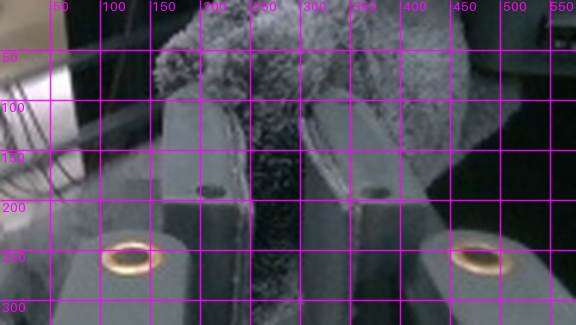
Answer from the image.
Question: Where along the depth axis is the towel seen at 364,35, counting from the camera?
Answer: 147 millimetres

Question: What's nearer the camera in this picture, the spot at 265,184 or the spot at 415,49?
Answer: the spot at 265,184

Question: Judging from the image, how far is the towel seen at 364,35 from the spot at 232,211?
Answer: 77 millimetres

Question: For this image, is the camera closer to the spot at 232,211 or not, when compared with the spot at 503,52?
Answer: yes

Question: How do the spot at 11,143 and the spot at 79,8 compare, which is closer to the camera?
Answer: the spot at 79,8

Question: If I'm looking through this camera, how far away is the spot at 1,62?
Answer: 1509 millimetres

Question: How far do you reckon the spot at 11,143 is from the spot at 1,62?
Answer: 262 millimetres

